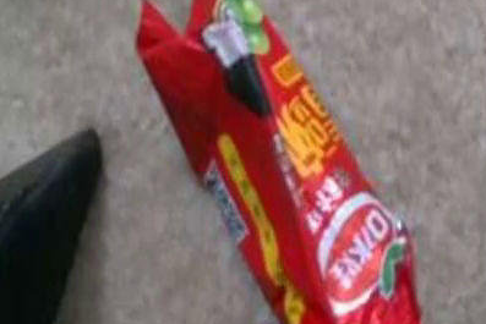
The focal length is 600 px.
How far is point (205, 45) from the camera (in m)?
0.115
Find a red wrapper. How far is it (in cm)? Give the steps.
Location: (326, 250)
Opposite edges: (227, 227), (350, 152)
Size in pixels = √((350 - 227)² + (227 - 152)²) = 144 px
Actual size ≈ 2.9 cm
Depth = focal length × actual size / size in pixels = 600 × 2.9 / 144 = 12.1 cm
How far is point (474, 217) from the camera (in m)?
0.144
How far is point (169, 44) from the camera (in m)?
0.117
